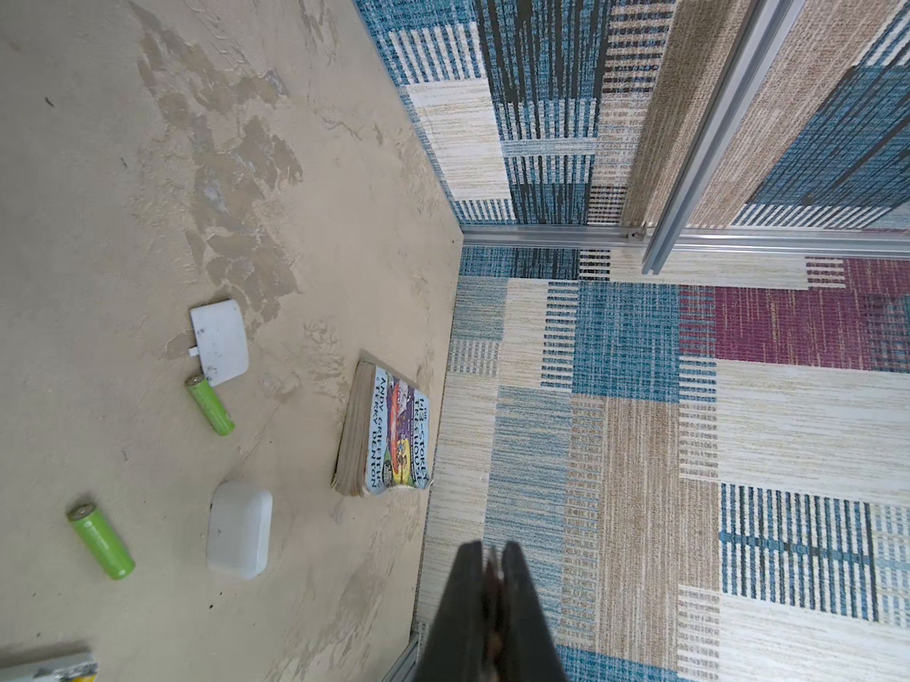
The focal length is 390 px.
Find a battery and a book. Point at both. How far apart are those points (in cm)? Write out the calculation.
Battery: pixel (87, 520), depth ≈ 18.6 cm
Book: pixel (384, 442), depth ≈ 45.0 cm
Offset in the image plane ≈ 7.6 cm
Depth offset = 45.0 - 18.6 = 26.4 cm
Straight-line distance = sqrt(offset in the image plane^2 + depth offset^2) = sqrt(7.6^2 + 26.4^2) = 27.5 cm
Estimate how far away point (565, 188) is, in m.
0.70
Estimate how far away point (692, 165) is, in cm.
48.7
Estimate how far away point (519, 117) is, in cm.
55.9
